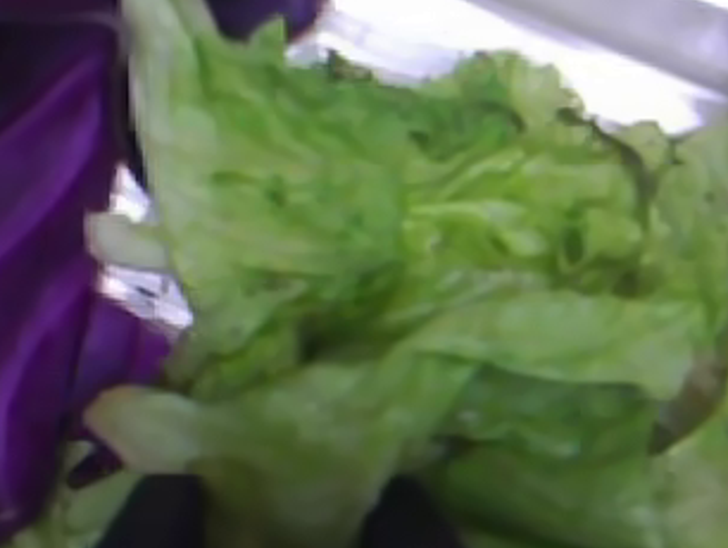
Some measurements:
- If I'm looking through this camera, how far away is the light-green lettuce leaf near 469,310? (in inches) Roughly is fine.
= 5
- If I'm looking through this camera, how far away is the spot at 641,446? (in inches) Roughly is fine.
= 5
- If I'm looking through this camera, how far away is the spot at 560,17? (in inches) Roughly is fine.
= 6
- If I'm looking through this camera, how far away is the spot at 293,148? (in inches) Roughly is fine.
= 5
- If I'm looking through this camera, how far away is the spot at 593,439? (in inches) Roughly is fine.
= 5
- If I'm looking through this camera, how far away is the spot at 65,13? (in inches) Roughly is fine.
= 5
